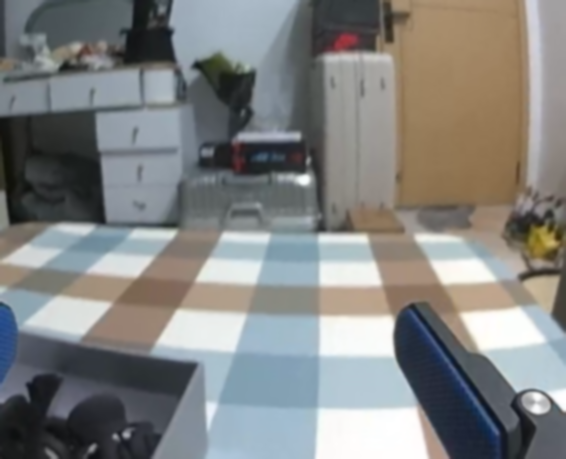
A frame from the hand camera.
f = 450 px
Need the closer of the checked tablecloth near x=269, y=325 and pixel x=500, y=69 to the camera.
The checked tablecloth near x=269, y=325.

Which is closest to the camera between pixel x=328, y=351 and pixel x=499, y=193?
Pixel x=328, y=351.

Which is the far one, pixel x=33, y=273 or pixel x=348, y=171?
Pixel x=348, y=171.

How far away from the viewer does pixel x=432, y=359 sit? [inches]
Around 3.7 inches.

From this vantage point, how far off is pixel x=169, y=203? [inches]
Around 68.8 inches.

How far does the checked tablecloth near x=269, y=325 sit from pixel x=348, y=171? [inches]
Around 53.2 inches.

